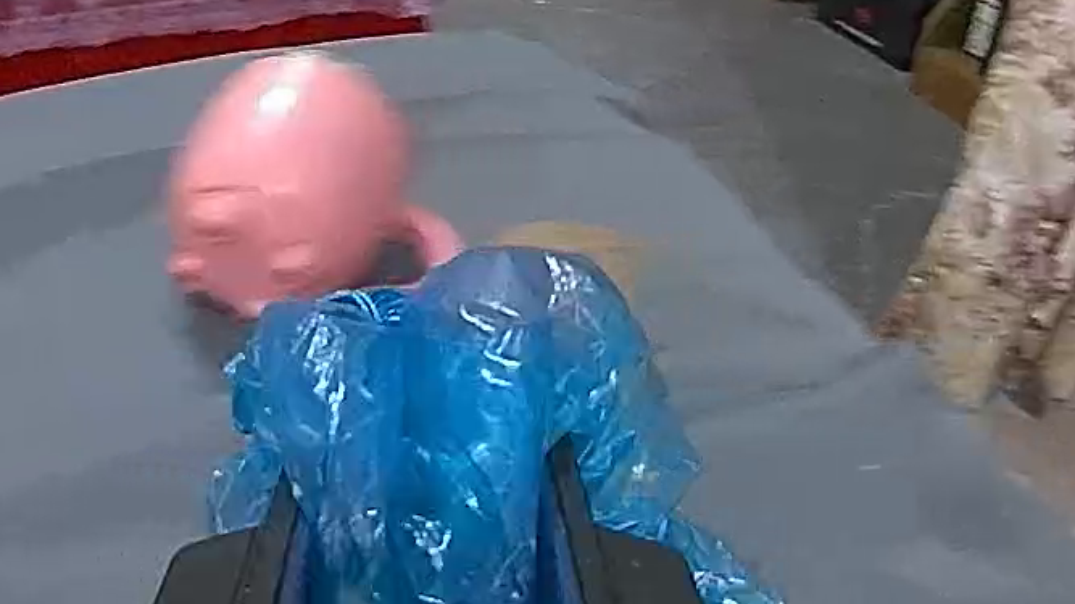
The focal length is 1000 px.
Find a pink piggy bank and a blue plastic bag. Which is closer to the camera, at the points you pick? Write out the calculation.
Pink piggy bank: at (286, 192), depth ~ 31.4 cm
Blue plastic bag: at (411, 417), depth ~ 10.9 cm
Compare the depths: 10.9 < 31.4
Closer: blue plastic bag
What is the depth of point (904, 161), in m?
1.536
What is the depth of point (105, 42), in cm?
117.4
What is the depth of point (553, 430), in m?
0.111
